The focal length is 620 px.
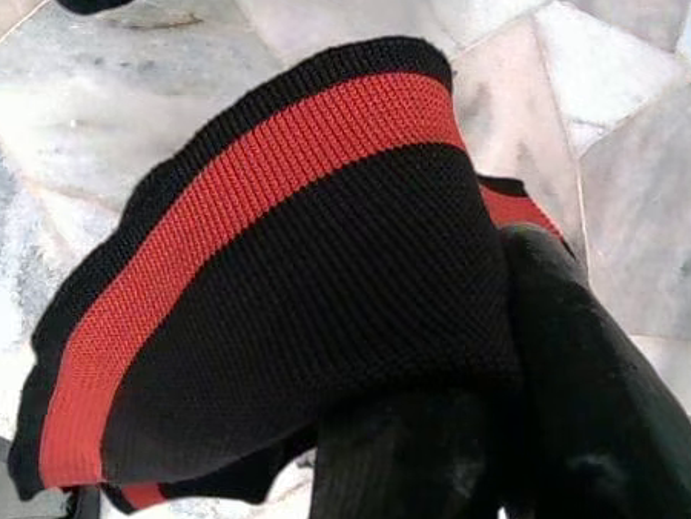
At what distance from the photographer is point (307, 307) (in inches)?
2.52

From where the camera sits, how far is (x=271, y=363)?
0.07 m

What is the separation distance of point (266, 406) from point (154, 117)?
71.1 centimetres

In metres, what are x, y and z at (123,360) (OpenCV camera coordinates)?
(-0.032, 0.014, 0.090)

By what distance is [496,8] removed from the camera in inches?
29.39

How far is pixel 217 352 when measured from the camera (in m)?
0.07

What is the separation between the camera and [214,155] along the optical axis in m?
0.07

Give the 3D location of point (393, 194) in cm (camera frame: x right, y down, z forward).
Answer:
(0.5, -0.7, 6.5)

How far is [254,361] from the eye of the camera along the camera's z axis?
6.8 cm

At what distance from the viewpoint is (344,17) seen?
741 mm

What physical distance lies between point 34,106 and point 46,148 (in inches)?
2.06

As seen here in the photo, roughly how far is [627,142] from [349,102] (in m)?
0.74

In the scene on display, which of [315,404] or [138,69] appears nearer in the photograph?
[315,404]

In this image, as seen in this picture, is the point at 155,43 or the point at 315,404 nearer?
the point at 315,404

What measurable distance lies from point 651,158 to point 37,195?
709 mm

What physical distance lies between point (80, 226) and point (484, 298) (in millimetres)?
718

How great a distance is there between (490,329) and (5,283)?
0.75m

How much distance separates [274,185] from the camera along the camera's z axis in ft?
0.23

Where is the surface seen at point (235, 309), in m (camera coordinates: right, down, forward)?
(-0.012, 0.006, 0.072)

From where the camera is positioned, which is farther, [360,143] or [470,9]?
[470,9]

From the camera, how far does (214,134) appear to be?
0.242 feet
